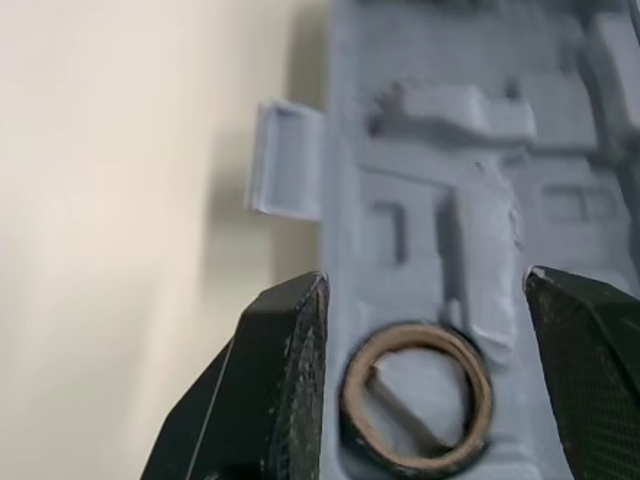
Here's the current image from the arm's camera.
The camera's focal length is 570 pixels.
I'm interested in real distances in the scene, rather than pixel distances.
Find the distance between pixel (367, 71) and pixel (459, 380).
approx. 11.6 centimetres
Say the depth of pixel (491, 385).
approx. 15.8 centimetres
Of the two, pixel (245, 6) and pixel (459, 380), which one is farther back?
pixel (245, 6)
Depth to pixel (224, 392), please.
approx. 6.7 centimetres
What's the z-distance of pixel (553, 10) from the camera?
approx. 21.8 centimetres
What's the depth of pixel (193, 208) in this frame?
approx. 20.3 centimetres
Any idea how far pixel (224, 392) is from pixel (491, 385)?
approx. 11.2 centimetres
